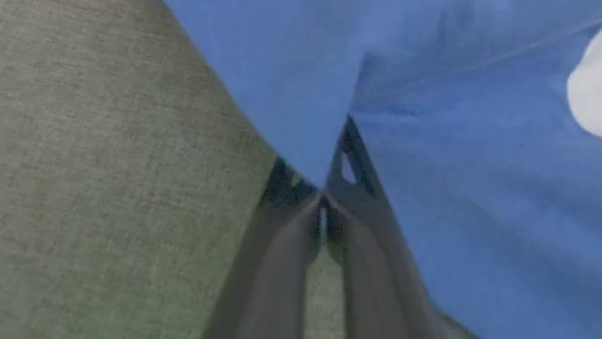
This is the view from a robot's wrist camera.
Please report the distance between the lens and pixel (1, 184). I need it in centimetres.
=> Somewhere near 11.8 centimetres.
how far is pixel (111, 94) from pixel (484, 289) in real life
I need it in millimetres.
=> 115 millimetres
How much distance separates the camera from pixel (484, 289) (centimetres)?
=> 13.2 centimetres.
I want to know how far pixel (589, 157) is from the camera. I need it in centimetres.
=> Approximately 14.0 centimetres.
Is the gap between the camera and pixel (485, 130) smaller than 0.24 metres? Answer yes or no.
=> yes
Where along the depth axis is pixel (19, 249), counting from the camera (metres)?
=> Roughly 0.114 metres from the viewpoint.
